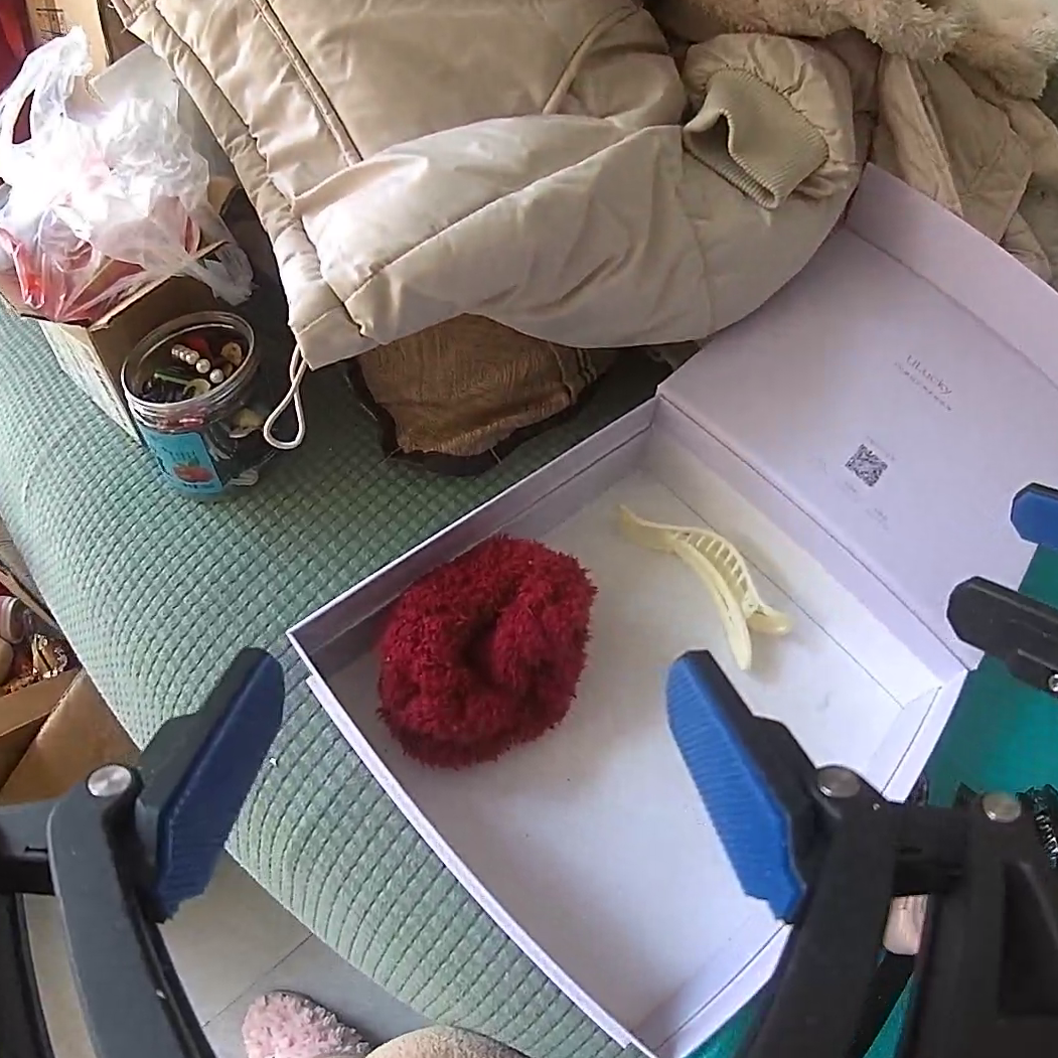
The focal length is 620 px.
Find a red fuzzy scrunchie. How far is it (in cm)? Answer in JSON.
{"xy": [487, 650], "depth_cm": 24.1}
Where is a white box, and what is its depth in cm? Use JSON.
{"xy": [487, 852], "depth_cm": 22.8}
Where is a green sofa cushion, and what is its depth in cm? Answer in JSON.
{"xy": [135, 540], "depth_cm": 31.8}
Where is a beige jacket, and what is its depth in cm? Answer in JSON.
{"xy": [487, 167], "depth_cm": 23.3}
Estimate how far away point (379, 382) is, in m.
0.364
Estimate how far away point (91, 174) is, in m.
0.256
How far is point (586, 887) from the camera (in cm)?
21.8
